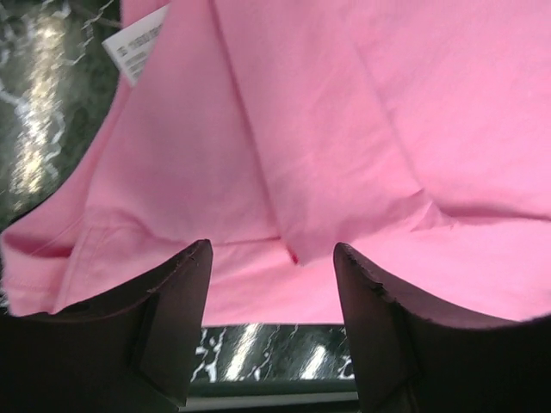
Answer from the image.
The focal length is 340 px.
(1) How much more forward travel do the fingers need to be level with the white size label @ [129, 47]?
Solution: about 5.2cm
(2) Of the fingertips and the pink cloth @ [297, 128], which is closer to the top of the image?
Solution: the pink cloth @ [297, 128]
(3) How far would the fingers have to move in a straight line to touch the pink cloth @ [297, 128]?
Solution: about 6.4cm
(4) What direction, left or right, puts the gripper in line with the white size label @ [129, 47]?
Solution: left
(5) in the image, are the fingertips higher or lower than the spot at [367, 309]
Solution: higher
